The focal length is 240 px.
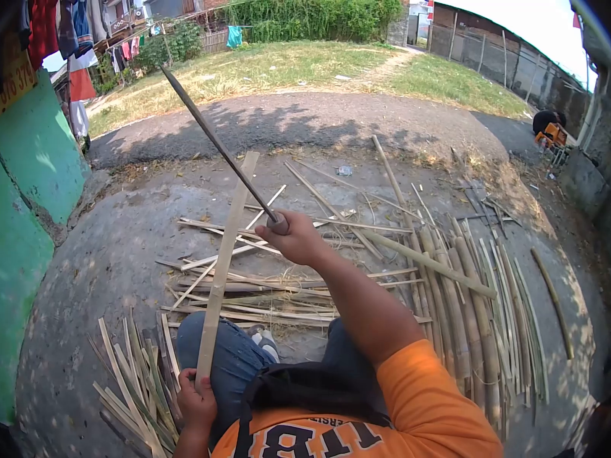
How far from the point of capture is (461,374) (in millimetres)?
655

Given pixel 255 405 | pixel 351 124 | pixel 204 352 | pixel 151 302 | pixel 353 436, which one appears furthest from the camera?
pixel 351 124

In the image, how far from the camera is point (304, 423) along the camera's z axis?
272 mm

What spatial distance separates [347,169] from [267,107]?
39.20 inches

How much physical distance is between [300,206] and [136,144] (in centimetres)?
157.7

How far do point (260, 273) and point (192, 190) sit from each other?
713mm

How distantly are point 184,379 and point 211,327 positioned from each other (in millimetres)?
124

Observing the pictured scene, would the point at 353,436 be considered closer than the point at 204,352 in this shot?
Yes

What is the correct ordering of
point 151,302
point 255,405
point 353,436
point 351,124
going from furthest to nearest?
point 351,124, point 151,302, point 255,405, point 353,436

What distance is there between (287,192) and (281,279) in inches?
22.01

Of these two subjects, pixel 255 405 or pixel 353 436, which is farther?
pixel 255 405

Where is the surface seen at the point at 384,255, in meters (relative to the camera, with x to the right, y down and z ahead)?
(0.366, 0.123, 1.037)

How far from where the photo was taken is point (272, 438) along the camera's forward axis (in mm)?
243

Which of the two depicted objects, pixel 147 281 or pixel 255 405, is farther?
pixel 147 281

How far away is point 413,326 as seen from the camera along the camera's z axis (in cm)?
32.9

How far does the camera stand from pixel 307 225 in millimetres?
396

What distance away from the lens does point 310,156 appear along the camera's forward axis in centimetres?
148.5

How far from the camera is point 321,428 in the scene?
26.3 cm

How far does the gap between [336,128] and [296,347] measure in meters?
1.456

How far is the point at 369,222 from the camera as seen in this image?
3.824ft

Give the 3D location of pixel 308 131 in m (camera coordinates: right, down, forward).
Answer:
(0.025, -0.700, 1.585)

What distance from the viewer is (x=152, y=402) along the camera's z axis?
546mm

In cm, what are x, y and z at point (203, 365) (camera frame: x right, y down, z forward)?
(-19.4, 26.1, 36.4)
